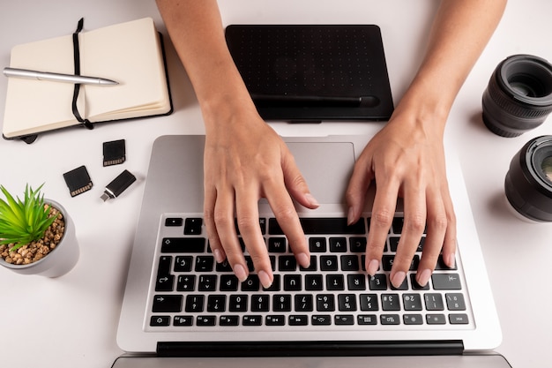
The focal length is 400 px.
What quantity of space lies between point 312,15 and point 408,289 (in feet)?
1.64

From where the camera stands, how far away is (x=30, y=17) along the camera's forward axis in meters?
0.74

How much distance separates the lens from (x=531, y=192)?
0.51m

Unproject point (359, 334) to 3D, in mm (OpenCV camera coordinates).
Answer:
(99, 179, 474)

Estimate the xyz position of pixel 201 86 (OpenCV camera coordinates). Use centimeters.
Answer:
(-12, -15, 62)

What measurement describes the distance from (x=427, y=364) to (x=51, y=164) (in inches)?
23.3

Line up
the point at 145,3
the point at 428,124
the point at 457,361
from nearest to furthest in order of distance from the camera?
the point at 457,361 → the point at 428,124 → the point at 145,3

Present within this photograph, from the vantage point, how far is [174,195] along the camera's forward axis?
0.58 metres

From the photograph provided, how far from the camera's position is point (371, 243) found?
1.65ft

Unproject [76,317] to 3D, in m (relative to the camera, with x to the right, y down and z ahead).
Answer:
(-0.25, 0.17, 0.51)

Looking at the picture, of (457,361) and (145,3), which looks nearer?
(457,361)

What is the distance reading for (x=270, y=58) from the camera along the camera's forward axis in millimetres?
663

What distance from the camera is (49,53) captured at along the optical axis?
2.16 ft

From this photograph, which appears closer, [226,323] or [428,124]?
[226,323]

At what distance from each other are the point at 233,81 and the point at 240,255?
0.88 ft

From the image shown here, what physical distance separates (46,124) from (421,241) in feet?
1.88

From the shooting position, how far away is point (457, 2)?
66 cm

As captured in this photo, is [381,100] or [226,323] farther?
[381,100]

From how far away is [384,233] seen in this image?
1.66 feet

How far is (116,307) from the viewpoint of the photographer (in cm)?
51

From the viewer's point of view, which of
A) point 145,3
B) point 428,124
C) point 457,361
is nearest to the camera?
point 457,361

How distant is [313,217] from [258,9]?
42cm

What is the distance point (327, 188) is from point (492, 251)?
0.77ft
